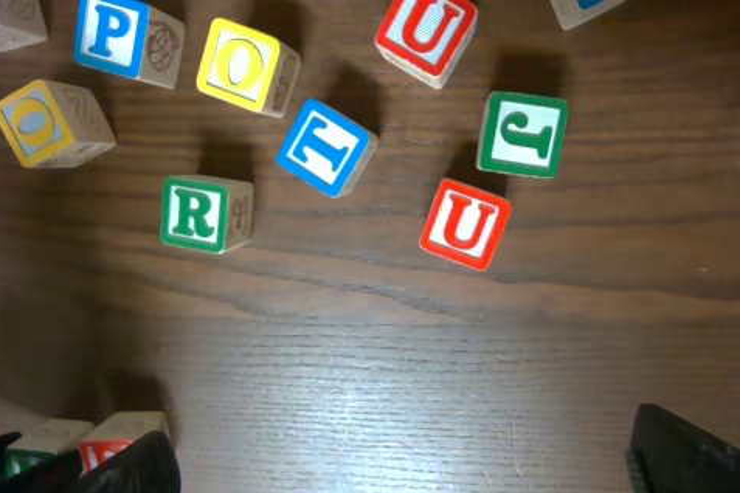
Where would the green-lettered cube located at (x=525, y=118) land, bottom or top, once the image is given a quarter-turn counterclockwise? top
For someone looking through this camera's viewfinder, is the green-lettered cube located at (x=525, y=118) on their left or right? right
